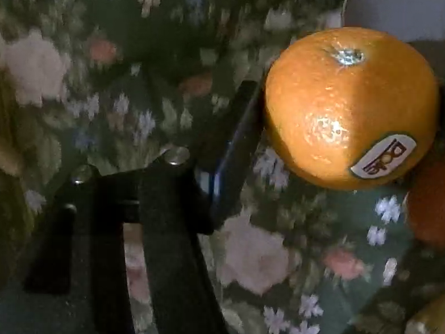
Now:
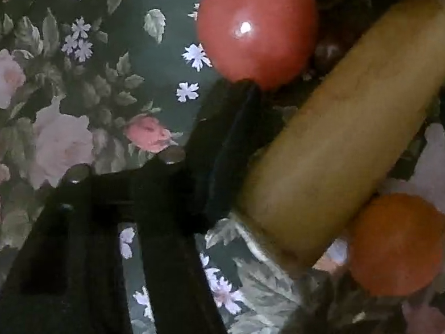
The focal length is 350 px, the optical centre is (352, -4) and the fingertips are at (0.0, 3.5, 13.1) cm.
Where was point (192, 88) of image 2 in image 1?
[380, 233]
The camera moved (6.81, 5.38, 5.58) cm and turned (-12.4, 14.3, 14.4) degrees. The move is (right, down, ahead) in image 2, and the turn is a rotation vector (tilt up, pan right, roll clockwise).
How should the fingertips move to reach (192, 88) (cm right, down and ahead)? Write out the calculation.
Same point in image 1: (380, 233)
Lens distortion: too large to triangulate
Estimated depth ~ 13.3 cm
Right of the camera ~ -6.7 cm
Down from the camera ~ 3.9 cm
From the fingertips = (right, down, depth) - fingertips = (-6.7, 3.9, 13.3) - (0.0, 3.5, 13.1) = (-6.7, 0.4, 0.2) cm
Between the fingers? no
